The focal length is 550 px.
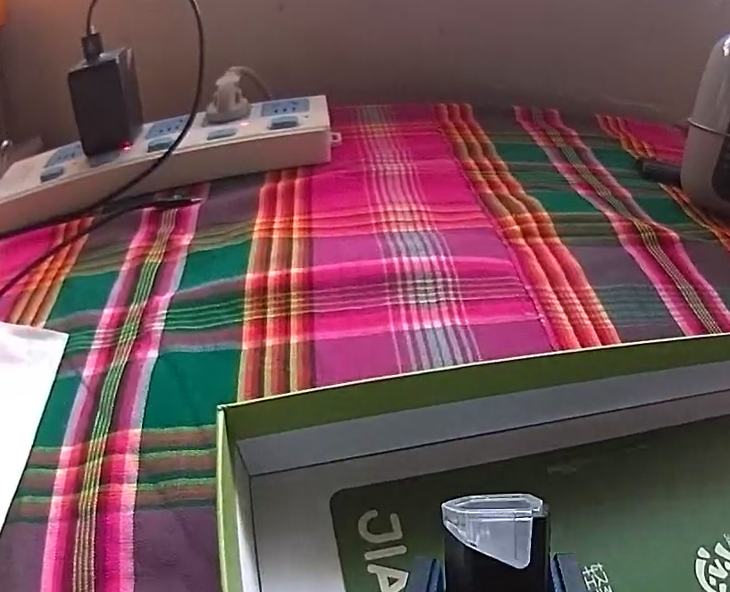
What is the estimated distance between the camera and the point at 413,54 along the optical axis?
471 millimetres

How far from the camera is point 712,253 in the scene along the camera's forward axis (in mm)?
282

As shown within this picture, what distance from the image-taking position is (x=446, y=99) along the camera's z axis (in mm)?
491

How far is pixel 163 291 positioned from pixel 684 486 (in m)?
0.240

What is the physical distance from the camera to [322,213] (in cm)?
30.5

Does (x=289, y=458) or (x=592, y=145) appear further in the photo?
(x=592, y=145)

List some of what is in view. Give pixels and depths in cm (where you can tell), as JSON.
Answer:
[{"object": "clear cap", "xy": [499, 532]}, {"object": "shallow green-edged box", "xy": [509, 378], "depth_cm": 16.6}]

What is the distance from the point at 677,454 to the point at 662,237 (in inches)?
6.37

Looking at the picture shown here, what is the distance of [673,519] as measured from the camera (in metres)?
0.149

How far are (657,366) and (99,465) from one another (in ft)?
0.675

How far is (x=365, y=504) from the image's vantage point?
0.163 metres

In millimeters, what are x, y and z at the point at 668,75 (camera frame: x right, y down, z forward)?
(273, -234, 451)

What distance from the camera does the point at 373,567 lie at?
14.5 centimetres

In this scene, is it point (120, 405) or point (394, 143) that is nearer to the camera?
point (120, 405)

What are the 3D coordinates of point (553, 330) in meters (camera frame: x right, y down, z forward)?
(0.080, 0.014, 0.225)

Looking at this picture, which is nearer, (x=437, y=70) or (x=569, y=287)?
(x=569, y=287)

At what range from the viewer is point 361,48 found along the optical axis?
1.541 feet

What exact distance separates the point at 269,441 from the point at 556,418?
9.7cm
